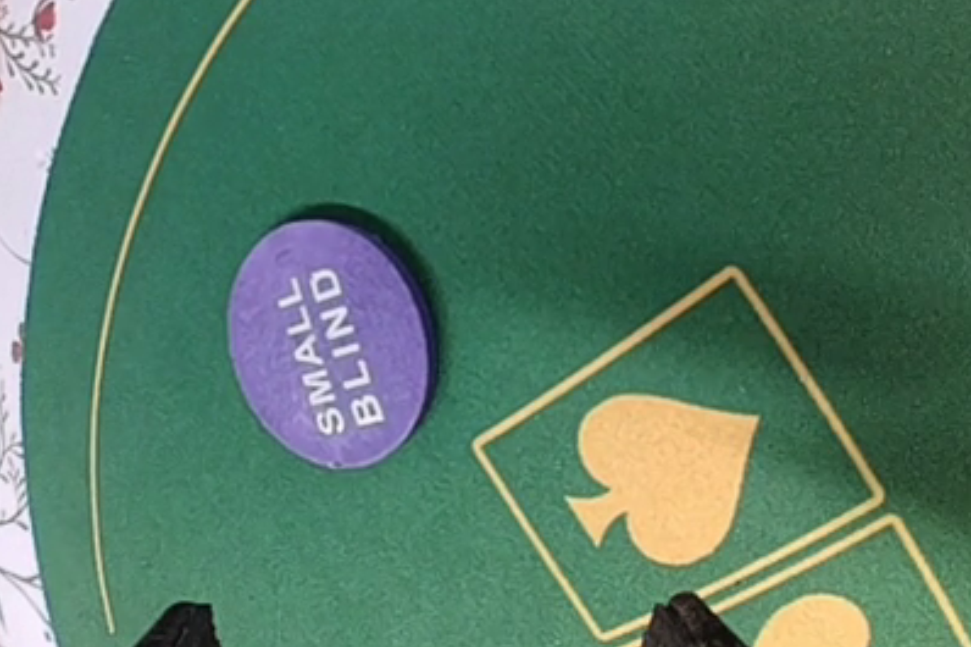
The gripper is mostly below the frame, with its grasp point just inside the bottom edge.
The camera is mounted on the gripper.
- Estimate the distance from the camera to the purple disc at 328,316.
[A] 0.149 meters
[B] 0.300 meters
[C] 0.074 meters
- [A]
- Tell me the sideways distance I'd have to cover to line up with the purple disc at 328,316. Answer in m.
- 0.018 meters to the left
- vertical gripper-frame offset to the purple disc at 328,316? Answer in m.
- 0.007 meters up
